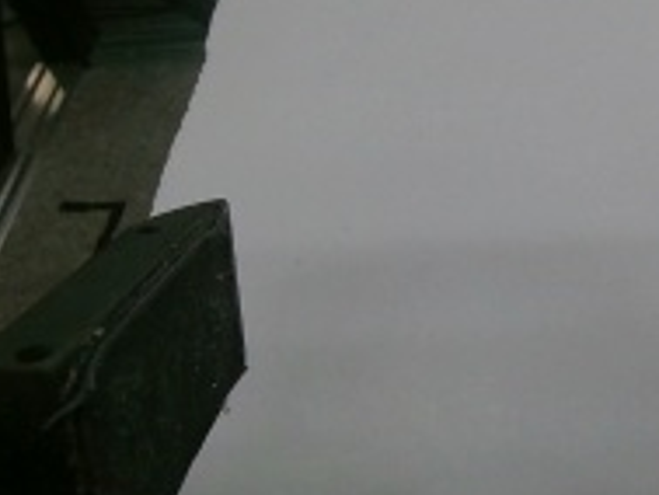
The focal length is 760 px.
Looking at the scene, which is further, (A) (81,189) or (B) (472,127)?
(A) (81,189)

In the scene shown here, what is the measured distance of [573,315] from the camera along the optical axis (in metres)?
0.149

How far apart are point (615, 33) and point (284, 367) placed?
135mm

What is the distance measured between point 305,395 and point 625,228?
0.078 metres

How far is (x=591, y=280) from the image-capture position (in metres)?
0.153

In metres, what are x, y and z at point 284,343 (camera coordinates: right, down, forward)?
(-0.008, 0.019, 0.159)

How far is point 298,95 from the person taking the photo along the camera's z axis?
211mm

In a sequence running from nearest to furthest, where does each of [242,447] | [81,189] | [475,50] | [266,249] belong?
[242,447] < [266,249] < [475,50] < [81,189]

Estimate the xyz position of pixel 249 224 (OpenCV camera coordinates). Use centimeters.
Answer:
(-1.8, -0.5, 18.3)

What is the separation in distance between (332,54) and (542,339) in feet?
0.371

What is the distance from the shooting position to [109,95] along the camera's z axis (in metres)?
1.647

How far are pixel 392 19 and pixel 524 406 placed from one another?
5.30 inches

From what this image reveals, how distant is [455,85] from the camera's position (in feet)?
0.665

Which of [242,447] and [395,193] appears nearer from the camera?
[242,447]

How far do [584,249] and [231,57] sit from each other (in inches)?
4.80

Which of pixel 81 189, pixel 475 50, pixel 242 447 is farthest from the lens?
pixel 81 189

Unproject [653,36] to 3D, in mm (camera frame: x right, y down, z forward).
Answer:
(92, -60, 201)

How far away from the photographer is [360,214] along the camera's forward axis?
7.02 inches

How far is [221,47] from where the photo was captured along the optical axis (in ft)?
0.763

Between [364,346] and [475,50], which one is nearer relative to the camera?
[364,346]

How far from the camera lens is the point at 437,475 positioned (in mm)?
134

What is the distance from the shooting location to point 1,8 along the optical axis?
54.11 inches

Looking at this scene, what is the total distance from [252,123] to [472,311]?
8.5 centimetres
